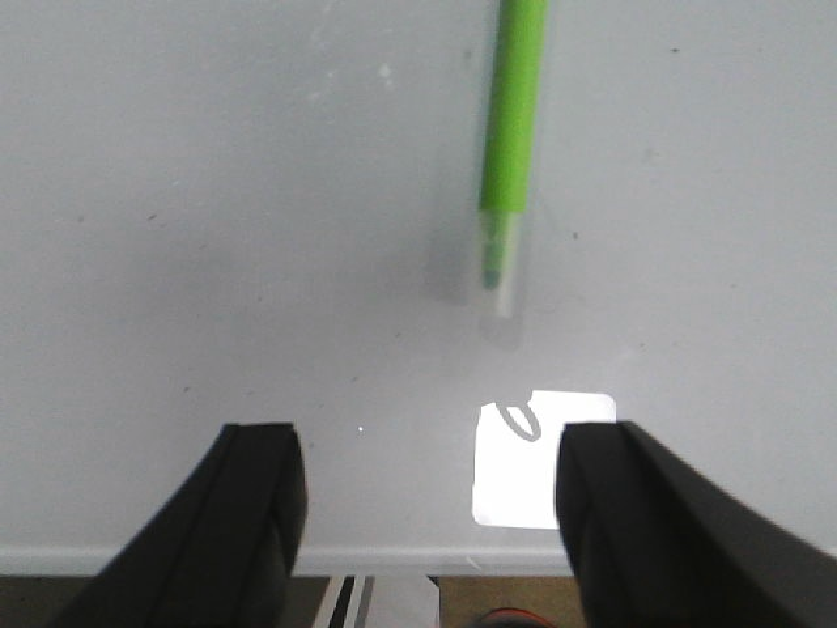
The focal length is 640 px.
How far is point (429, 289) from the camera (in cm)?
23.4
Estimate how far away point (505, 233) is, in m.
0.233
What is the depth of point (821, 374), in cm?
23.2
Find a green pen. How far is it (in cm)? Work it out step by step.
Pixel: (518, 51)
Opposite edges: (485, 141), (531, 146)
Size in pixels = √((531 − 485)² + (146 − 141)²) = 46 px
Physical size ≈ 1.6 cm
Depth = focal length × physical size / size in pixels = 640 × 1.6 / 46 = 22.3 cm
